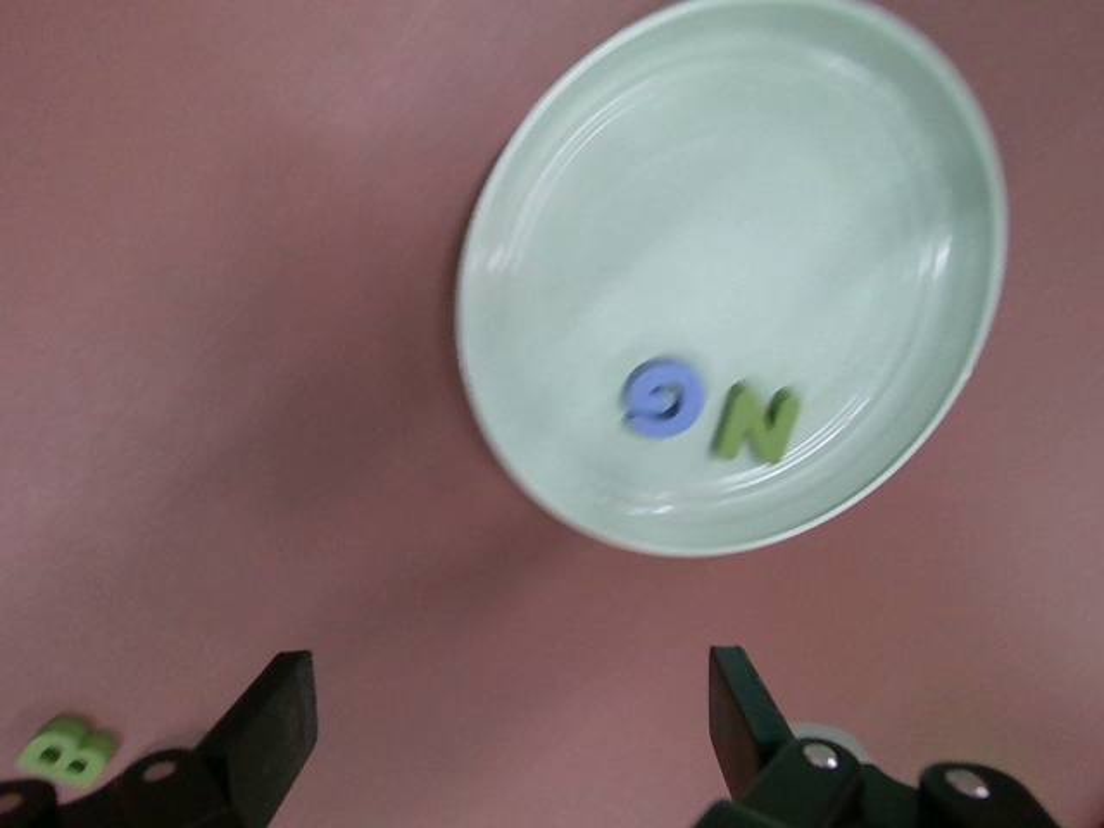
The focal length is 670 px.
Prompt: From the pale green plate at (744, 192), which vertical direction in the image leads to the blue letter at (658, 395)? Say up or down.
Response: Down.

Prompt: Down or up in the picture: which way must the pale green plate at (744, 192) go to end up at the green letter at (754, 418)?
Response: Down.

Prompt: Which way sideways should the green letter at (754, 418) move so that it sits halfway across the photo horizontally?
Response: Left.

